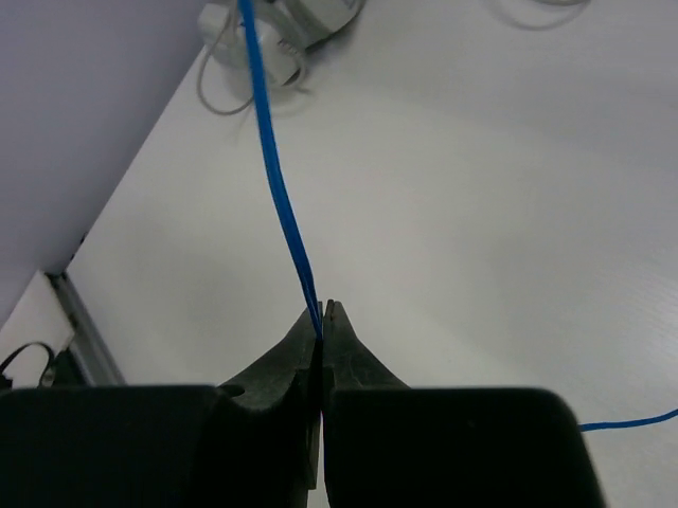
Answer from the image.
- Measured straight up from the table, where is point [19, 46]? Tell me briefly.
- It's 6.1 in up.
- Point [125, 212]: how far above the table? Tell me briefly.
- It's 0.0 in up.
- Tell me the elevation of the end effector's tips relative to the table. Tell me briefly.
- I'd estimate 5.7 in.
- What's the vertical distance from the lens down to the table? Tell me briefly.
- It's 10.5 in up.
